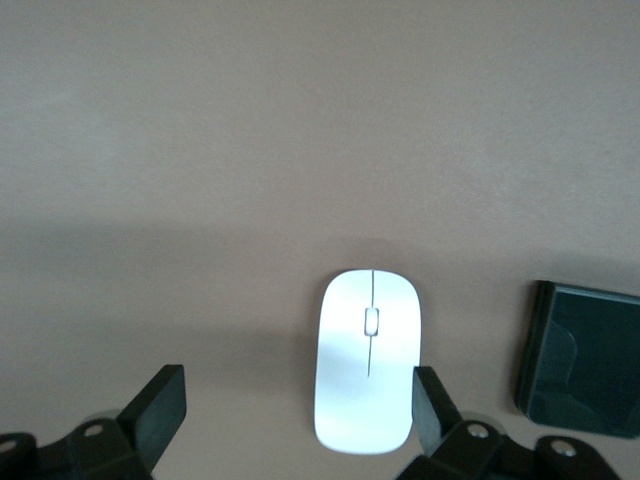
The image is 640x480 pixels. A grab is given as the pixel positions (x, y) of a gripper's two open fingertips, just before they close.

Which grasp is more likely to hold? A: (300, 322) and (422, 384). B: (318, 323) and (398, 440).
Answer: A

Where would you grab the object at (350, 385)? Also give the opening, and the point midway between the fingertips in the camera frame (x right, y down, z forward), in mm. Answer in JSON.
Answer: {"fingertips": [[298, 353], [429, 363]], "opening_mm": 79, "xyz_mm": [24, 68, 231]}

